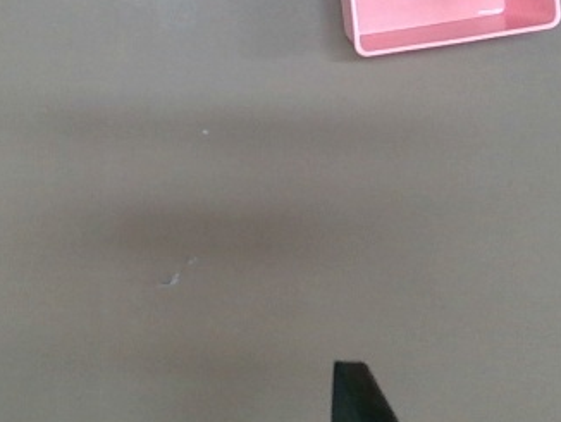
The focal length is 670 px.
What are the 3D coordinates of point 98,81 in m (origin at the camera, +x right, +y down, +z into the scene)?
(-0.149, -0.106, 0.528)

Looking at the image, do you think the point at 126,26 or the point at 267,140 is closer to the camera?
the point at 126,26

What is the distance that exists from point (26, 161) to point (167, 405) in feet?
0.84

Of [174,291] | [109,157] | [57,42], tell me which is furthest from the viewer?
[174,291]

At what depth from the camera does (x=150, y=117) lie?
54.1cm

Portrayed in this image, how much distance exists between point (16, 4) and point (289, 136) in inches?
9.82

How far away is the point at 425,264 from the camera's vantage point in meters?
0.60

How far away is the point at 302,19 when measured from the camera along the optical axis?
1.743 ft

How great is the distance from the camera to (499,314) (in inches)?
24.65

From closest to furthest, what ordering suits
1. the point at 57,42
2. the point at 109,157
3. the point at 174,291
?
the point at 57,42 → the point at 109,157 → the point at 174,291

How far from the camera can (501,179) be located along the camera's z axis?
58.9cm

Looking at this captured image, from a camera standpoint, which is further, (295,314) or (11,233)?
(295,314)

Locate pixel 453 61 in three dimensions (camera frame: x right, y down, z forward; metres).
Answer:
(0.139, -0.123, 0.554)

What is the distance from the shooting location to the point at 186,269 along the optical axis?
584 mm

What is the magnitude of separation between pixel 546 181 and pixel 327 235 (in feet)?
0.62

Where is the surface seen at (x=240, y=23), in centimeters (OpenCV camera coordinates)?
(-3.2, -15.1, 52.7)

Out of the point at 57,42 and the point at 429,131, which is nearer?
the point at 57,42

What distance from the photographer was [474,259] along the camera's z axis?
0.61m

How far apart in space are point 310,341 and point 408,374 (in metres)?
0.09

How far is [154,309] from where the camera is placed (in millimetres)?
592

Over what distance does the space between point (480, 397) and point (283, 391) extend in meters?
0.18

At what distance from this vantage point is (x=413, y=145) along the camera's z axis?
572 millimetres

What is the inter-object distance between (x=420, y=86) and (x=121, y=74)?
0.806ft
